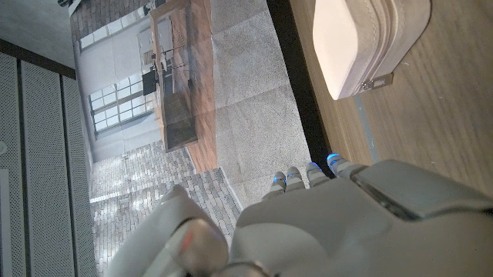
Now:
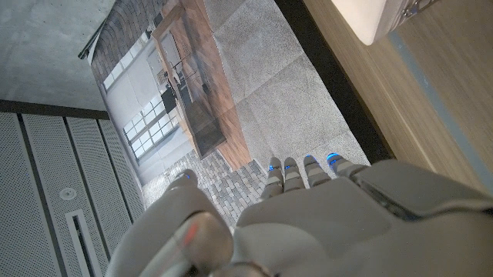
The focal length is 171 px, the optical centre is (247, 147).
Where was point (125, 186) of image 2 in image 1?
[73, 157]
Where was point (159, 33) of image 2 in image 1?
[157, 14]
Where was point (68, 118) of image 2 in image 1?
[23, 62]
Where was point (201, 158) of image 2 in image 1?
[167, 150]
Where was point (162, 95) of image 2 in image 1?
[143, 75]
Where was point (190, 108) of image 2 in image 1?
[170, 98]
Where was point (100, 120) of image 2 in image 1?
[64, 77]
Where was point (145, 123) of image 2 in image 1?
[117, 98]
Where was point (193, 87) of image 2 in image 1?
[179, 78]
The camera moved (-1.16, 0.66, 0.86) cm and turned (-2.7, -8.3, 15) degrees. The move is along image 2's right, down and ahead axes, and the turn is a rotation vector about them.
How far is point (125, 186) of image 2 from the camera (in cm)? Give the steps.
Same point in image 1: (73, 157)
Lens distortion: small
With the camera's turn undone = (73, 157) rotated by (2.7, 8.3, -15) degrees = (124, 184)
Disparity in y = 184 - 186 = -2 px, too small to triangulate
Depth by eye ~ 134.4 cm
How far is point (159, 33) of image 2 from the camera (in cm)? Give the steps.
Same point in image 1: (157, 14)
Lens distortion: small, but non-square pixels can throw off triangulation
Depth by eye ~ 64.9 cm
